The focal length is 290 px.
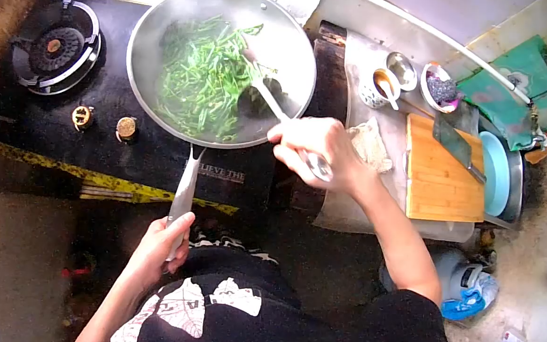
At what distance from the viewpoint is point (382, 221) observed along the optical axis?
359 mm

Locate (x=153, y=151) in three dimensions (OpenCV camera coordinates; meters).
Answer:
(-0.251, -0.040, 0.568)

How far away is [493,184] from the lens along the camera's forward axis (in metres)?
1.014

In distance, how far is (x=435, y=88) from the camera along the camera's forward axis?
0.722m

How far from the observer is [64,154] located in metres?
0.540

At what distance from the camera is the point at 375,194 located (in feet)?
1.164

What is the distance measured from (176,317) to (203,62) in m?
0.472

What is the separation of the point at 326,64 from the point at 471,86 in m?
0.549

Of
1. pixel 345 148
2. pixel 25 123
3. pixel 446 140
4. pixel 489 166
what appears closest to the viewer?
pixel 345 148

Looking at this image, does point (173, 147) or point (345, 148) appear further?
point (173, 147)

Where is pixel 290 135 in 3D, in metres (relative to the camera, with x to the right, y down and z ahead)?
(0.021, -0.045, 0.359)

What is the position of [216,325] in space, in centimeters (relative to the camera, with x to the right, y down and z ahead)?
(-6.2, 18.2, 29.9)

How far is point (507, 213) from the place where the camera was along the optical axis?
36.37 inches

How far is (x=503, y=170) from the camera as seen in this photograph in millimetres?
973

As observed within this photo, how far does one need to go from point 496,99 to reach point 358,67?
1.950 ft

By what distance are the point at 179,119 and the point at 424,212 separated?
0.612 m

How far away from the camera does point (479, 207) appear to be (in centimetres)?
78.7

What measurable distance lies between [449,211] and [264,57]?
0.623 m

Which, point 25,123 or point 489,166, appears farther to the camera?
point 489,166

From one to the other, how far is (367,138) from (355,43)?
10.66 inches

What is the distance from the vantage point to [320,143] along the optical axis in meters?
0.332

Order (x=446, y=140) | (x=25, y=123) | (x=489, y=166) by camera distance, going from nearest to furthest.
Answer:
(x=25, y=123) → (x=446, y=140) → (x=489, y=166)
